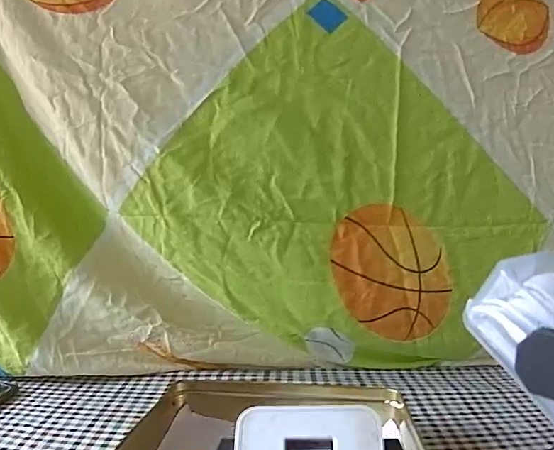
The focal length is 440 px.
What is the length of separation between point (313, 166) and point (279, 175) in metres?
0.04

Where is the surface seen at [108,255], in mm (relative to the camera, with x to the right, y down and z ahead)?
(-194, 27, 476)

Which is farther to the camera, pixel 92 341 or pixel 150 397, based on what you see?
pixel 92 341

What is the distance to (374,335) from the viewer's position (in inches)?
19.22

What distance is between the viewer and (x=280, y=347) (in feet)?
1.65

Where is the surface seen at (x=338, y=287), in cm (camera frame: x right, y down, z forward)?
(6.9, 7.0, 47.9)

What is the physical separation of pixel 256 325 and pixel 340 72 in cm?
31.0

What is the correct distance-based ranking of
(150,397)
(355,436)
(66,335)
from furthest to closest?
1. (66,335)
2. (150,397)
3. (355,436)

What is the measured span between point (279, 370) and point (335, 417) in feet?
1.41

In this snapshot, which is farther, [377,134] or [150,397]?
[377,134]

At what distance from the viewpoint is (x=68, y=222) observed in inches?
18.32

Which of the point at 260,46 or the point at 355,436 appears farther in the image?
the point at 260,46

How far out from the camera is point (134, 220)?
47.1 cm

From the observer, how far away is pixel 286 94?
471 mm

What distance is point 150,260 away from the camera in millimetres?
480

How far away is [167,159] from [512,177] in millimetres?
415

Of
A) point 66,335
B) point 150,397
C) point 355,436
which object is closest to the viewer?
point 355,436

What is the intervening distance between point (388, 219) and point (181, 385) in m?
0.29

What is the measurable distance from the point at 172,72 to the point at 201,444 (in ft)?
1.25

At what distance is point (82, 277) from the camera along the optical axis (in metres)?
0.47

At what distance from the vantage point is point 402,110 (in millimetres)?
485

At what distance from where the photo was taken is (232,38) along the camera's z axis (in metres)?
0.46

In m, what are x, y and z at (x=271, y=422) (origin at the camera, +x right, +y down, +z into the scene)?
(-0.002, 0.049, 0.100)
